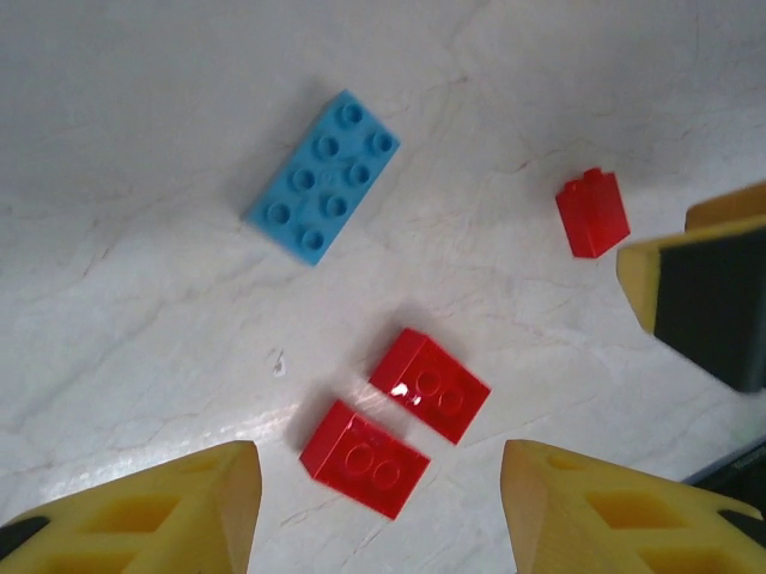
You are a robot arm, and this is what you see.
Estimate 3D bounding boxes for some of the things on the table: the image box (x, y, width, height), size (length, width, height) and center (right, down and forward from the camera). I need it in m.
red toy brick: [300, 401, 130, 118], [0.049, 0.031, 0.022], [-0.010, 0.076, 0.210] m
red toy brick: [370, 329, 121, 115], [0.050, 0.030, 0.023], [0.020, 0.045, 0.221] m

